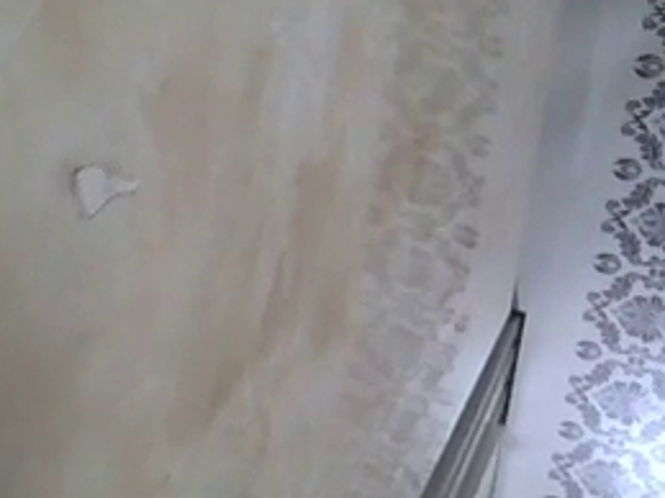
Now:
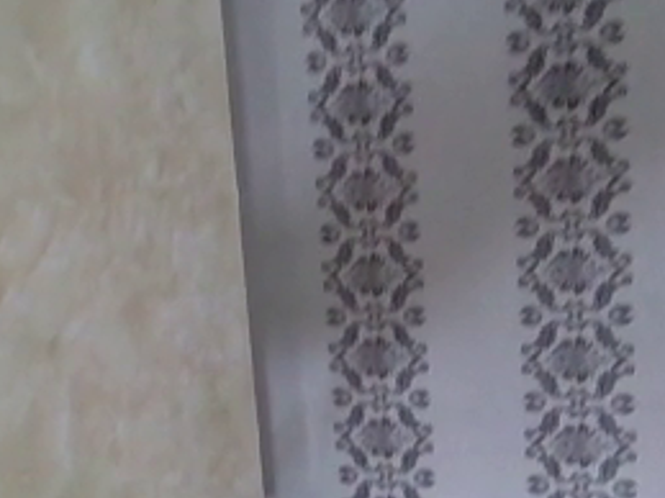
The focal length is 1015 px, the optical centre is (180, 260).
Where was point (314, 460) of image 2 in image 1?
[586, 145]
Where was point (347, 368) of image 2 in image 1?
out of view
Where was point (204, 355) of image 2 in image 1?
out of view
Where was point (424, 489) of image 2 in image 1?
out of view
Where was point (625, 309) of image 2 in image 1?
out of view
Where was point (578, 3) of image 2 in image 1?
out of view
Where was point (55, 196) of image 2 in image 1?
out of view
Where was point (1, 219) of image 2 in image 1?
out of view
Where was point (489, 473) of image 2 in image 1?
out of view
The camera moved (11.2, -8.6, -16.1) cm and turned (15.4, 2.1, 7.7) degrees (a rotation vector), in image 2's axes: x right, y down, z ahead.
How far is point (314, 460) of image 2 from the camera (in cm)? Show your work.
Match in image 1: (586, 145)
Lens distortion: small
With the camera's turn undone = (586, 145) rotated by (-15.4, -2.1, -7.7) degrees = (542, 368)
Disparity in x = 542 - 314 = 228 px
Pixels from centre = 542 - 180 = 362 px
Depth = (focal length * move right - pixels from centre * move ahead) / disparity = (1015 * 11.2 - 362 * (-16.1)) / 228 = (11368 - (-5828.2)) / 228 = 17196.2 / 228 = 75.4 cm
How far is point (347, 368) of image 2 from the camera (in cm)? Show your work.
Match in image 1: out of view, so can't triangulate
Depth by eye ~ 72.5 cm
